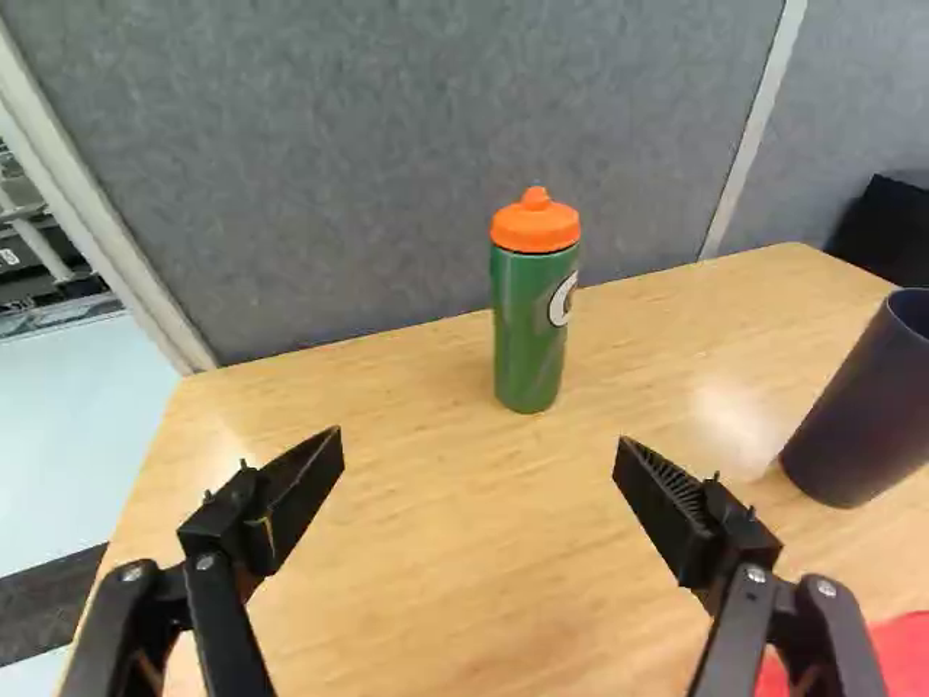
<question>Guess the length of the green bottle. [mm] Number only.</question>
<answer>218</answer>
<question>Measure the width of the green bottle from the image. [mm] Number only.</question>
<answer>66</answer>
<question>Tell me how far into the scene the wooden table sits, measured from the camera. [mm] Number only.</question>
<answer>263</answer>
